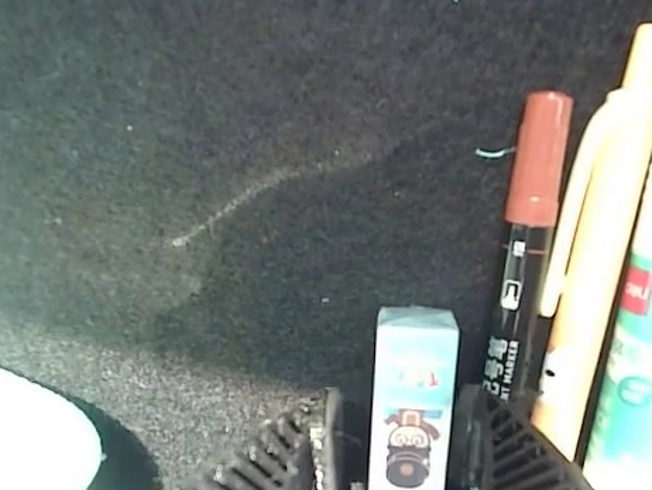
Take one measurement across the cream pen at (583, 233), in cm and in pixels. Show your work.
Actual span ≈ 1.5 cm
Edges: (557, 227), (628, 245)
Span in pixels = sqrt((628 - 557)^2 + (245 - 227)^2) = 73 px
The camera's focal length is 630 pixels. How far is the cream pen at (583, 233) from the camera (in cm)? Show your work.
Distance from the camera = focal length * actual span / span in pixels = 630 * 1.5 / 73 = 12.9 cm
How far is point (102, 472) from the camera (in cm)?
15.5
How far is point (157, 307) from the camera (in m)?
0.143
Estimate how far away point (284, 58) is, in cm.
12.9
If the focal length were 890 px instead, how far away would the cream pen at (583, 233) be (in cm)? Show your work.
Distance from the camera = focal length * actual span / span in pixels = 890 * 1.5 / 73 = 18.3 cm
